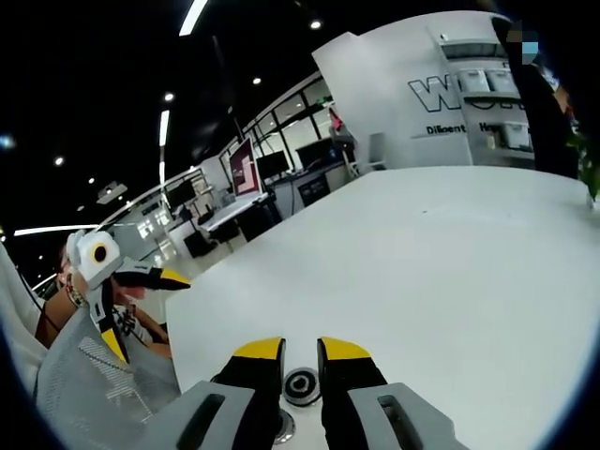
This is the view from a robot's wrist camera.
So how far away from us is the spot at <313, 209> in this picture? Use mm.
About 747 millimetres

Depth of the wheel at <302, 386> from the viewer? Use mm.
About 150 millimetres

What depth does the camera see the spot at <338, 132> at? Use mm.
About 2237 millimetres

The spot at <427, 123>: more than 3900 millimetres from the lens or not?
No

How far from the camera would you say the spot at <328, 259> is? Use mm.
About 386 millimetres

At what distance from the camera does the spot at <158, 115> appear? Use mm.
About 2119 millimetres

